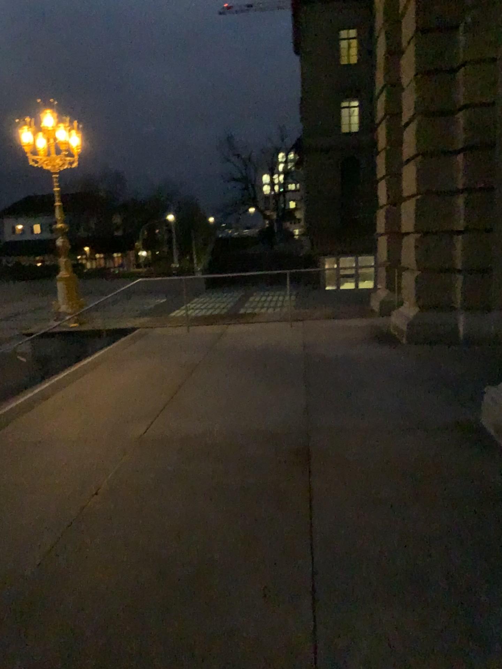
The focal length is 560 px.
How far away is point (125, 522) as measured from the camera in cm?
311

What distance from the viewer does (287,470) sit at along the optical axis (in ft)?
12.1

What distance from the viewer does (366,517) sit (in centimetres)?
302

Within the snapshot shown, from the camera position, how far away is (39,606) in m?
2.44

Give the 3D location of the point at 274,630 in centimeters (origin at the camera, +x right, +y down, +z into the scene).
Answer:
(10, 121, 222)

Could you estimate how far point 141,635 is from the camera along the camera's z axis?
2230mm

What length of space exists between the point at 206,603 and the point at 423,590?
3.07ft

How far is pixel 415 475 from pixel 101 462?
2.14m

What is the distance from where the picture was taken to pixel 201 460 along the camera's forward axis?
392 centimetres

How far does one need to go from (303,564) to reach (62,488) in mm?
1731

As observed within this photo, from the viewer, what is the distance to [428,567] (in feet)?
8.41

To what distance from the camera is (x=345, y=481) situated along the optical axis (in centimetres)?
348

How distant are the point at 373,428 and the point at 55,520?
239 centimetres

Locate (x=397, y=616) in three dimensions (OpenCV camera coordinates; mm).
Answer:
(597, 1172, 2256)

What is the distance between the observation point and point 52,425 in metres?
4.82

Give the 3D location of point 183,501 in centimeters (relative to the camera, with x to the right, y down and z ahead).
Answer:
(-40, 104, 333)
